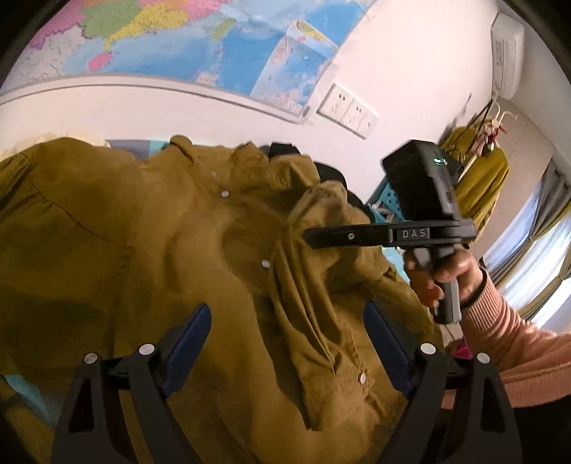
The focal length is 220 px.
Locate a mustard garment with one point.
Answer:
(482,186)

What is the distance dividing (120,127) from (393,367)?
39.9cm

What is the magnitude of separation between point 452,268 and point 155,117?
0.425 meters

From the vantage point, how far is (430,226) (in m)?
0.154

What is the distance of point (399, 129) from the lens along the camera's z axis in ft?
2.204

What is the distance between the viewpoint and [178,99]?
10.25 inches

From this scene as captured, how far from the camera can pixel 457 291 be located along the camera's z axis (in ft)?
0.559

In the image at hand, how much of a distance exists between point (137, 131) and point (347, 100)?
18.32 inches

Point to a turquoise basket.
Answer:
[387,193]

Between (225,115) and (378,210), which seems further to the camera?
(378,210)

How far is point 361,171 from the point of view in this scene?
0.728 meters

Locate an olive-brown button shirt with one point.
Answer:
(150, 257)

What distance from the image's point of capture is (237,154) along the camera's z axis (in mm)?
384

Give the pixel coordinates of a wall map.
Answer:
(200,46)

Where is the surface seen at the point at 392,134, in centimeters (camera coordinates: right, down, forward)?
(39.4, -39.9, 67.0)

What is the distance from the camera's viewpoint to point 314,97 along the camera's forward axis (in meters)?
0.402

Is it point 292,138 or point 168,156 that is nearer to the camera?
point 168,156

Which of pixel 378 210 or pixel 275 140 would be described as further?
pixel 378 210

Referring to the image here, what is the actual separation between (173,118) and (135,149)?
7.9 centimetres

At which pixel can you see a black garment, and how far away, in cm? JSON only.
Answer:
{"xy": [286, 150], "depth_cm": 42.1}

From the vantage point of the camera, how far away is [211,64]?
9.62 inches

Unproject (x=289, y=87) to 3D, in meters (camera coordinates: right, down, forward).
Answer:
(0.010, -0.301, 0.352)
